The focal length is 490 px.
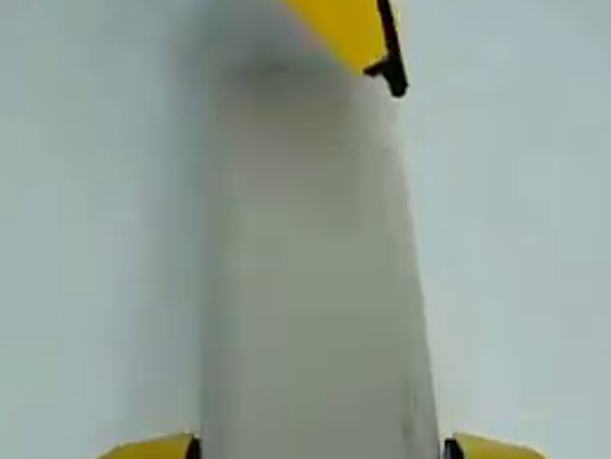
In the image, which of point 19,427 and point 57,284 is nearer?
point 19,427

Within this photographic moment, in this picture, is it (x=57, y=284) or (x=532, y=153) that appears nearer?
(x=57, y=284)

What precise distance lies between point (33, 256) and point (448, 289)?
0.147 meters

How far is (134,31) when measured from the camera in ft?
0.715

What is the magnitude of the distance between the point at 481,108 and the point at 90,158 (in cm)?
16.0

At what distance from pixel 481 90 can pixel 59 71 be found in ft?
0.636

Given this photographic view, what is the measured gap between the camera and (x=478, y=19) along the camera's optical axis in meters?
0.221

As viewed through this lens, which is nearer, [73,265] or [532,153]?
[73,265]

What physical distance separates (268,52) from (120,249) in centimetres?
10.6

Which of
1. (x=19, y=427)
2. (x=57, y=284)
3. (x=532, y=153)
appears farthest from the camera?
(x=532, y=153)

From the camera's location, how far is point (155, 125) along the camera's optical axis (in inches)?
7.44

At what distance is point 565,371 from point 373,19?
0.124 meters

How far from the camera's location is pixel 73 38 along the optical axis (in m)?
0.218

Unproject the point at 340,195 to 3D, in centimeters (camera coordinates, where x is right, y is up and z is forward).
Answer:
(1.0, 1.0, 14.4)

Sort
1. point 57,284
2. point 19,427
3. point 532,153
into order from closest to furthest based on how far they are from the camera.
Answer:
1. point 19,427
2. point 57,284
3. point 532,153

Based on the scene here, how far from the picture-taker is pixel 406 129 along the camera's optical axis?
0.187 meters

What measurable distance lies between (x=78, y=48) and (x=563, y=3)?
0.859 feet

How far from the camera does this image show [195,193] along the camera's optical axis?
0.568ft

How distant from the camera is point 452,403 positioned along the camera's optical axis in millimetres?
139

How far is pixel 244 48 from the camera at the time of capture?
0.687 feet

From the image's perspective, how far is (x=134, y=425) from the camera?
13.6 centimetres

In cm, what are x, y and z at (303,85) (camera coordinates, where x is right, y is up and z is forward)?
(-0.1, 5.6, 18.7)

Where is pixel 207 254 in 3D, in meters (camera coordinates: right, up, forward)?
(-0.031, -0.008, 0.155)
